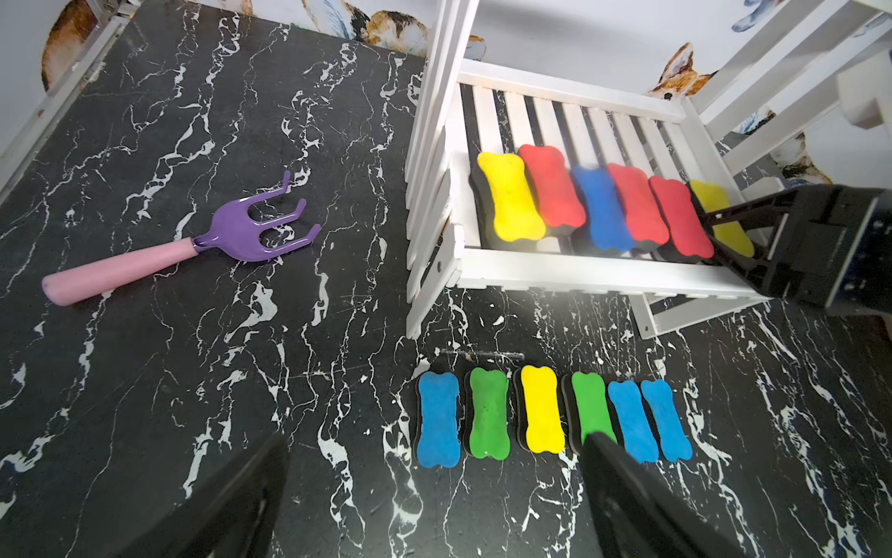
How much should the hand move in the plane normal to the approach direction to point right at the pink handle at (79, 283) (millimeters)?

290 to the left, then 34 down

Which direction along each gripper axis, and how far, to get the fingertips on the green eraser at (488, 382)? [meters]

0.048 to the right, then 0.129 down, then 0.154 forward

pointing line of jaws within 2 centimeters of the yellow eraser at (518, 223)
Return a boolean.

false

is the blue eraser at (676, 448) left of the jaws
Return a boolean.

false

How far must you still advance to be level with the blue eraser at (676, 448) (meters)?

0.138

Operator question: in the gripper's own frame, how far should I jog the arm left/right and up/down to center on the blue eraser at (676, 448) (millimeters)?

237 to the right, then 195 down

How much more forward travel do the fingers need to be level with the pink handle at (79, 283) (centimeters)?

15.9

